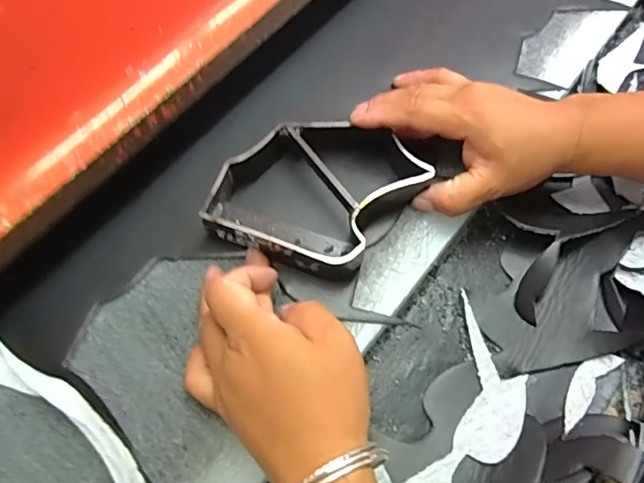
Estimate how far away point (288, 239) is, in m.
0.335
